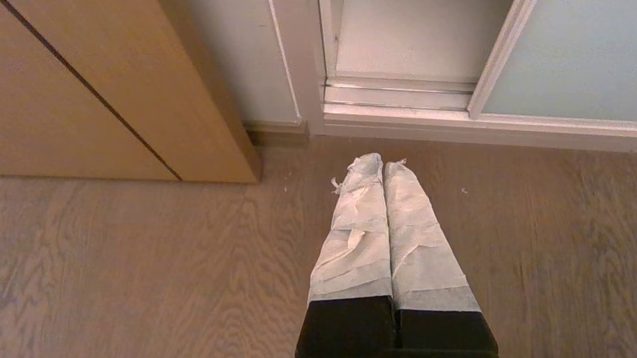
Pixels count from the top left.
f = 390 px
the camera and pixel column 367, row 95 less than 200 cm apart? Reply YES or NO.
YES

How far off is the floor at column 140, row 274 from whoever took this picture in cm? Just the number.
73.7

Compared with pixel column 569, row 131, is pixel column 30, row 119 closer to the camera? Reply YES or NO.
YES

